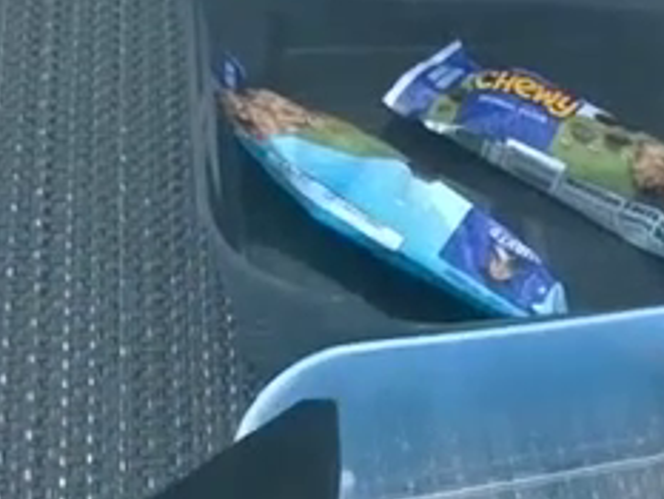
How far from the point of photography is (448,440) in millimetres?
224

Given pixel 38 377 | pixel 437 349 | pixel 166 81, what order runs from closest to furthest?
pixel 437 349, pixel 38 377, pixel 166 81

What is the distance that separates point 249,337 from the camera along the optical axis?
0.793 ft

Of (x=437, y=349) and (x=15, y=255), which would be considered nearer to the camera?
(x=437, y=349)

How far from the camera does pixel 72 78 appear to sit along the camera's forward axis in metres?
0.302

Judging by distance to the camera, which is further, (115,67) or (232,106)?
(115,67)

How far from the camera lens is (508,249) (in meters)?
0.239

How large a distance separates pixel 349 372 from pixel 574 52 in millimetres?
193

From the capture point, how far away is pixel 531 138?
0.274 metres

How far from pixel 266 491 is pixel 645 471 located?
0.189 metres

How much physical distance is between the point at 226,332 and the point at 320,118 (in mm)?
64

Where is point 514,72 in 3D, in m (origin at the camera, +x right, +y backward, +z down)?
(0.058, -0.291, -0.056)

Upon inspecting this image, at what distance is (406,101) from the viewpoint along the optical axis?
0.287m

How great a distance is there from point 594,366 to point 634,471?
0.213 feet

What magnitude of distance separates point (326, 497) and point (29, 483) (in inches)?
6.26

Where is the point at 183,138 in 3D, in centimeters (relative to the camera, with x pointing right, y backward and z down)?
(-4.4, -29.1, -3.3)

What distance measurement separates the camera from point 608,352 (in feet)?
0.613

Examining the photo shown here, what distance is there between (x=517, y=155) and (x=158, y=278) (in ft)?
0.360

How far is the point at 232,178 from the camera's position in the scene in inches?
10.85

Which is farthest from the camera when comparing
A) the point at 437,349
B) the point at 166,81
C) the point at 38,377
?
the point at 166,81

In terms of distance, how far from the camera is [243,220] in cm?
27.2

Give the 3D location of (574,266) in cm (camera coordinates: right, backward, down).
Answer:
(7.3, -27.0, 0.5)

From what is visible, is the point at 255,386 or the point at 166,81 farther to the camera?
the point at 166,81
